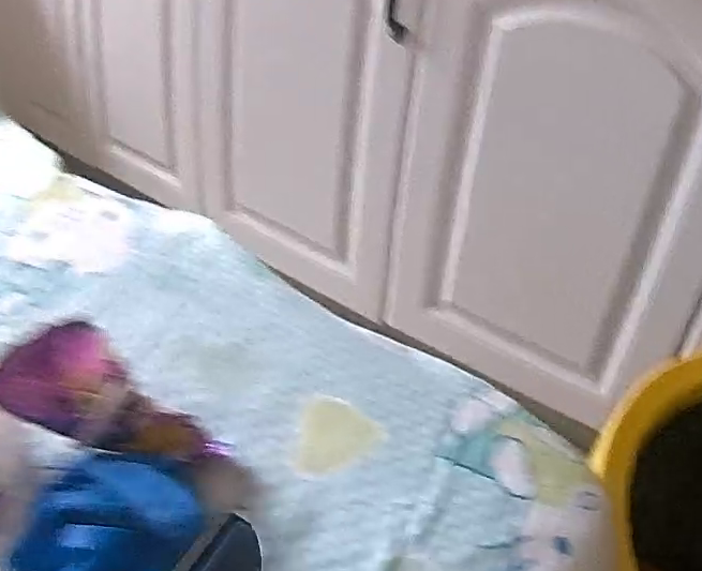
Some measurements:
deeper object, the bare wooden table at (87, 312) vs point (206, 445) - No bare wooden table in view
